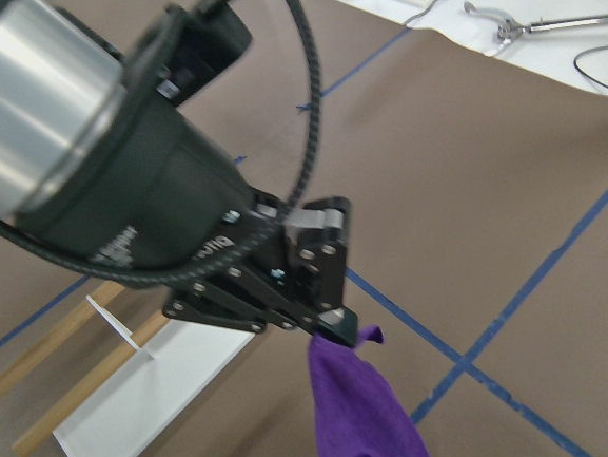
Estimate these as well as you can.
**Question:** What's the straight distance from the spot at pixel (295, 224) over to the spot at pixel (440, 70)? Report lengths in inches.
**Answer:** 23.0 in

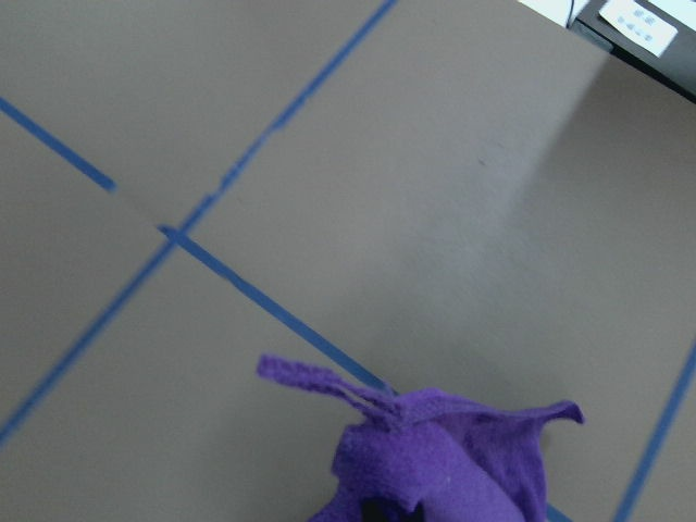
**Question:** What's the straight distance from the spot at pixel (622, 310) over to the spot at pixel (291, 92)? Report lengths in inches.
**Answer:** 13.6 in

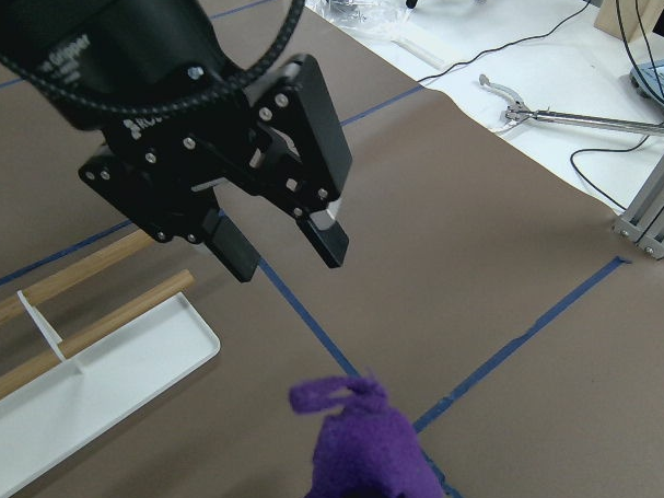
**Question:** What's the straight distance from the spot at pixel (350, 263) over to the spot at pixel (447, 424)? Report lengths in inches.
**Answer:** 8.2 in

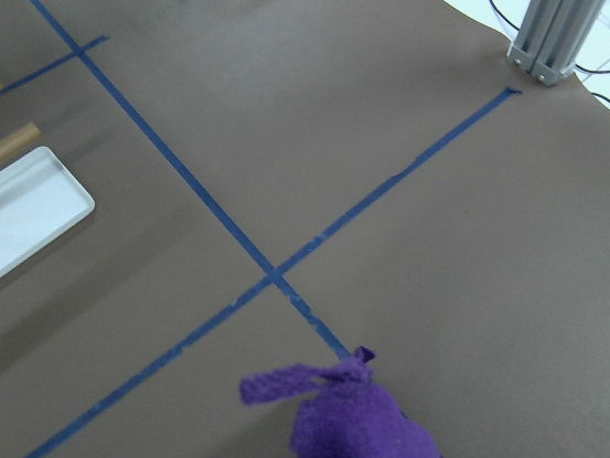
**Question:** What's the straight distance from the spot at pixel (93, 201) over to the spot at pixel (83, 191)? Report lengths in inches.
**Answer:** 0.7 in

